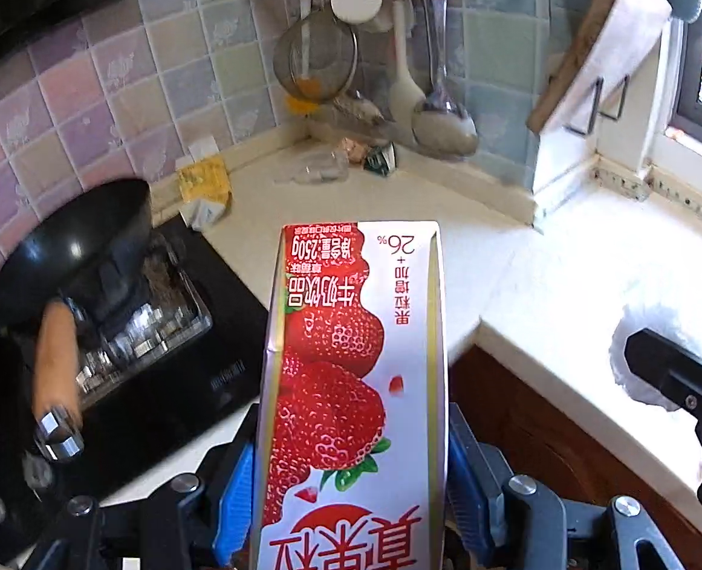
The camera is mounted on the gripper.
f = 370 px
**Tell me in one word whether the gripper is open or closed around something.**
Closed

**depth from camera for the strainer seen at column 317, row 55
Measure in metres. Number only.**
0.457

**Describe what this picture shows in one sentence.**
A gripper with blue pads holds an upside-down strawberry drink carton in a kitchen, with a black wok on a stove to the left and utensils hanging on a tiled wall behind.

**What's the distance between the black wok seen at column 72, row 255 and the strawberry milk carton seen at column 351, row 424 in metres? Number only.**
0.483

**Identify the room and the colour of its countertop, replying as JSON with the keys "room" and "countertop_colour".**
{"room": "kitchen", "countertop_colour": "white"}

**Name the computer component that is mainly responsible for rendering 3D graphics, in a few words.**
The graphics processing unit (GPU)

